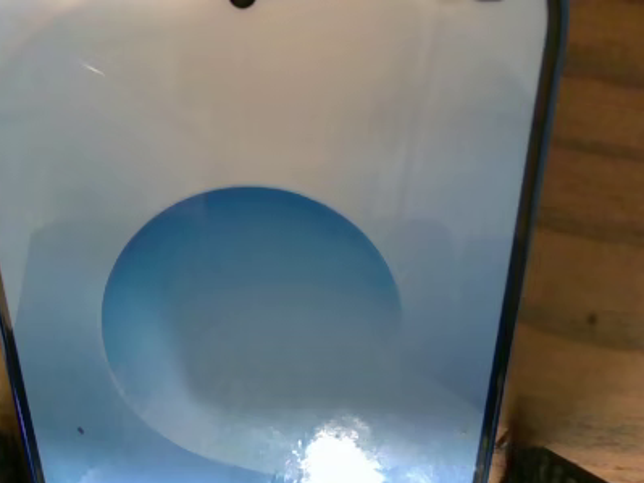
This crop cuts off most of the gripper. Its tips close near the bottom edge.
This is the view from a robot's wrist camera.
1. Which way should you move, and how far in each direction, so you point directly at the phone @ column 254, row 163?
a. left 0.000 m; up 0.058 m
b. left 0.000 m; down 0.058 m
a.
